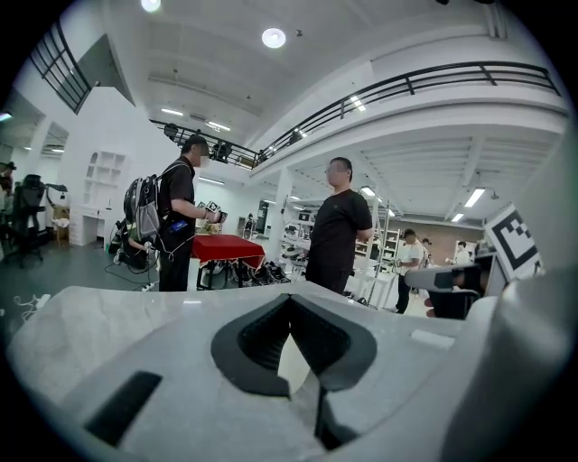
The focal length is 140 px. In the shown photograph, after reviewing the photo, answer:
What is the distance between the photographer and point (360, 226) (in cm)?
87.8

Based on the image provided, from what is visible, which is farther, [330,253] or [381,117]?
[381,117]

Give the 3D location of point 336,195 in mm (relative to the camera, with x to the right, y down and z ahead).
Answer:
(381, -256, 1053)

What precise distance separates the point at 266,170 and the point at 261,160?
1599 mm

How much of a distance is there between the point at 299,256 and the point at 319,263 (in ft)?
5.258

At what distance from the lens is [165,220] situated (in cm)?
73.6

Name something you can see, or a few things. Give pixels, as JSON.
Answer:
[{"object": "vase", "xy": [291, 365]}]

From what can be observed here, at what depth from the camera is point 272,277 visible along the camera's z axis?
7.554 ft

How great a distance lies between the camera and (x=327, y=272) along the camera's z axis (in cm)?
93.5

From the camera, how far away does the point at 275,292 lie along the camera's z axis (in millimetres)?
594

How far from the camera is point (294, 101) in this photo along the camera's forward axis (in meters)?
3.696

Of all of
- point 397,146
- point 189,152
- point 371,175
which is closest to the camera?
point 189,152

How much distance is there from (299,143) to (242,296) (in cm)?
288.6

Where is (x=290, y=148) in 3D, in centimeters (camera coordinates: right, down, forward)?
(2.4, -175.6, 279.2)

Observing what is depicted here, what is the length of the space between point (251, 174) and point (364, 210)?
15.324 feet

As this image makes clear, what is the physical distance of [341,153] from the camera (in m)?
2.055

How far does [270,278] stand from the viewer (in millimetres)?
2283

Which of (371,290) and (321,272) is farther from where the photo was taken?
(371,290)
